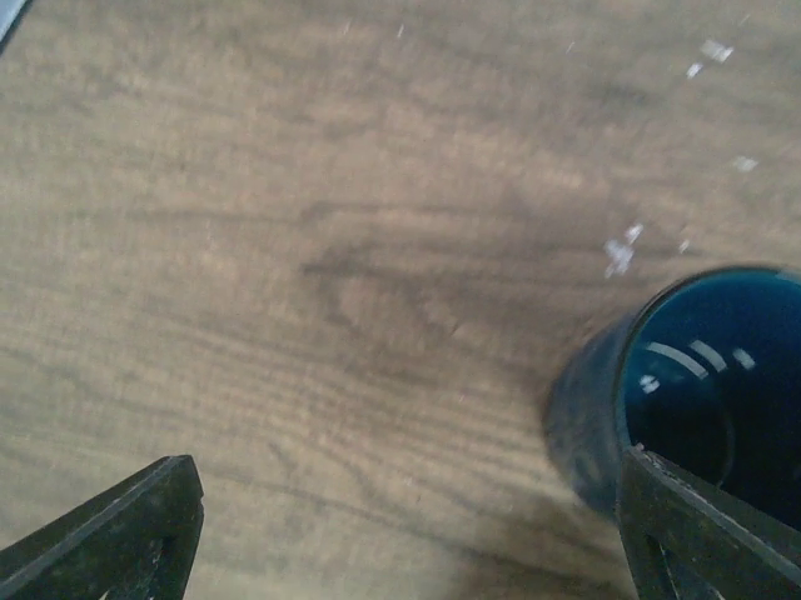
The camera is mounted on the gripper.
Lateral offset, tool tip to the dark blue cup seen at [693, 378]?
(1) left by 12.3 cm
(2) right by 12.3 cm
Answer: 2
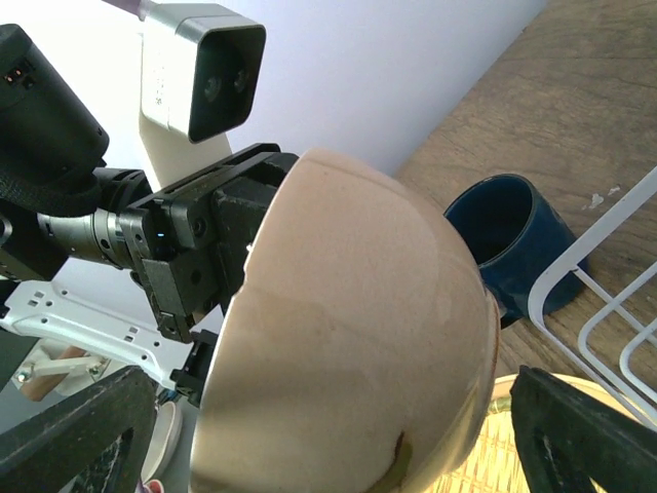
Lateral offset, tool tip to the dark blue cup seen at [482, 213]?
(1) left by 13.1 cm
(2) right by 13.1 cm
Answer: 2
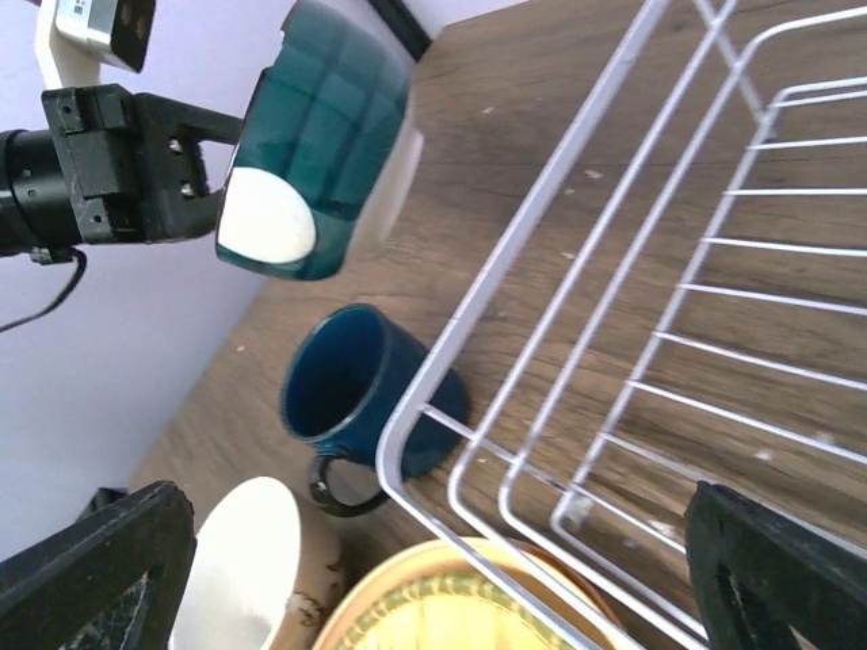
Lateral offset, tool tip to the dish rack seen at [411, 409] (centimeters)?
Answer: left by 1.1 cm
